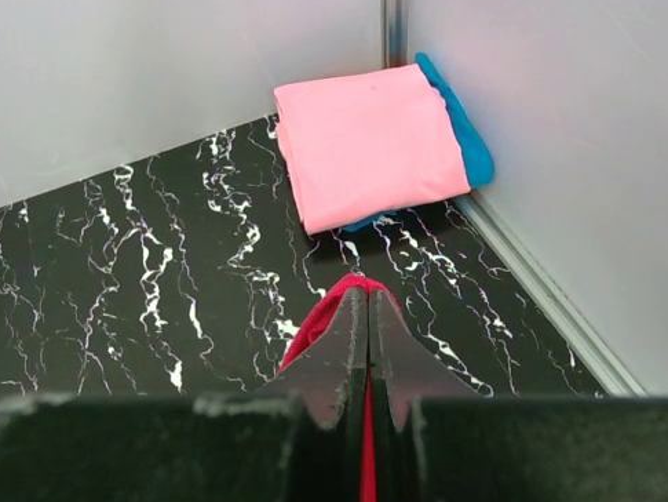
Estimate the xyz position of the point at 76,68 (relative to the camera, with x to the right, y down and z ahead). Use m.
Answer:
(-0.304, -0.216, 0.650)

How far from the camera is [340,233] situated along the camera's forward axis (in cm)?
67.4

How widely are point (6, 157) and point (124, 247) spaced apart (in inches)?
7.46

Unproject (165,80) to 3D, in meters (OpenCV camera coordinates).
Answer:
(-0.217, -0.221, 0.709)

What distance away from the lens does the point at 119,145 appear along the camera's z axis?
0.755m

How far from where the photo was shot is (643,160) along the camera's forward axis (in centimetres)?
44.7

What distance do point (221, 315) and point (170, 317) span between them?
58 millimetres

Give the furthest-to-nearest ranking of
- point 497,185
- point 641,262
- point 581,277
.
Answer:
point 497,185
point 581,277
point 641,262

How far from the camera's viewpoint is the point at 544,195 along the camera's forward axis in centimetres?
60.4

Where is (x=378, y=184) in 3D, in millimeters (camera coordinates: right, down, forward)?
(53, -80, 641)

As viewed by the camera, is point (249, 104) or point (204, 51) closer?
point (204, 51)

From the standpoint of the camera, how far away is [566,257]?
607 mm

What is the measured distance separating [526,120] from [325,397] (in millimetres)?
570

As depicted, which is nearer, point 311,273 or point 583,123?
point 583,123

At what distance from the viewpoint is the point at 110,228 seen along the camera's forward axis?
710 millimetres

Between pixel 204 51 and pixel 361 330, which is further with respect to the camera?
pixel 204 51

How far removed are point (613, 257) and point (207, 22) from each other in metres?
0.549

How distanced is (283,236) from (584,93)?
0.379 metres

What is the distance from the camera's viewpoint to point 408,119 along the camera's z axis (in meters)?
0.675

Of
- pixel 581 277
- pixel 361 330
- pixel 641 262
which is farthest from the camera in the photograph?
pixel 581 277

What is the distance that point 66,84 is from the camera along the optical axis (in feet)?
2.165

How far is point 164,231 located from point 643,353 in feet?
1.894

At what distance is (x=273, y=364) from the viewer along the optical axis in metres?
0.580
